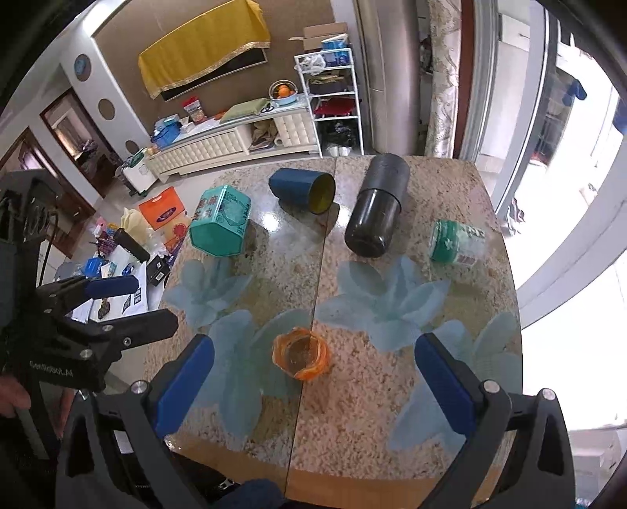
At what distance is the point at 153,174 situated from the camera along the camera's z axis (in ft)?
6.840

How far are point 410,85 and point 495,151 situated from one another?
30.28 inches

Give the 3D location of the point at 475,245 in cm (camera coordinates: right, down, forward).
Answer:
(22.0, -3.0, 27.9)

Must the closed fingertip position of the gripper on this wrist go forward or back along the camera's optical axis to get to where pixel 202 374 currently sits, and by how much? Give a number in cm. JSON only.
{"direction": "back", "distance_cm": 3.6}

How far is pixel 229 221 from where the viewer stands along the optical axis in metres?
0.367

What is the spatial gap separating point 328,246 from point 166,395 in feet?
1.145

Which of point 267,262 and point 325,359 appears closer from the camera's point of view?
point 325,359

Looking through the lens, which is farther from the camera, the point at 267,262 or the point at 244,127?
the point at 244,127

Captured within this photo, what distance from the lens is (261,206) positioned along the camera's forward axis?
1.570 ft

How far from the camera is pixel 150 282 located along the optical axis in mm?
821

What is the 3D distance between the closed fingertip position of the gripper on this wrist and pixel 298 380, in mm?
211

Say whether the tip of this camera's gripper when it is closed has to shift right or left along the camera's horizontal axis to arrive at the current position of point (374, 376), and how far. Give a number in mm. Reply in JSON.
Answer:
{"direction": "right", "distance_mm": 76}

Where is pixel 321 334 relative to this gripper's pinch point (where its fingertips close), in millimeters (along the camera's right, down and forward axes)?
(7, 59, 199)

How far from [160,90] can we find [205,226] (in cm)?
214.3

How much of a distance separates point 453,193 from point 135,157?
283.5cm

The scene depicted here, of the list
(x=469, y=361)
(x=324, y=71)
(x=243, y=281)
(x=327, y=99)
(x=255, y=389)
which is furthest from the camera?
(x=327, y=99)

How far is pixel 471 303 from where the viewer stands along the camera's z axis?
0.982 feet

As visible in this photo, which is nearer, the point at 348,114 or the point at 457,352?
the point at 457,352

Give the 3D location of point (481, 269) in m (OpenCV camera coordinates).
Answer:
(0.265, 0.005, 0.319)

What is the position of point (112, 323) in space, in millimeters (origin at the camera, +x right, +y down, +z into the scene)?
(-111, 31, 94)

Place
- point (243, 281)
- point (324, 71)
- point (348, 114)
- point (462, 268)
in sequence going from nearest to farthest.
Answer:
point (462, 268) → point (243, 281) → point (324, 71) → point (348, 114)

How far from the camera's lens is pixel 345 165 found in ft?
1.610

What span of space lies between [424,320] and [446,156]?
1.458 m

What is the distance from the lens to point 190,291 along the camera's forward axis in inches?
16.29

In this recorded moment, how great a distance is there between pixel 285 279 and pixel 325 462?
28.3cm

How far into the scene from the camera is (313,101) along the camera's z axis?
1.377m

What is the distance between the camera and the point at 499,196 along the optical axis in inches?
35.71
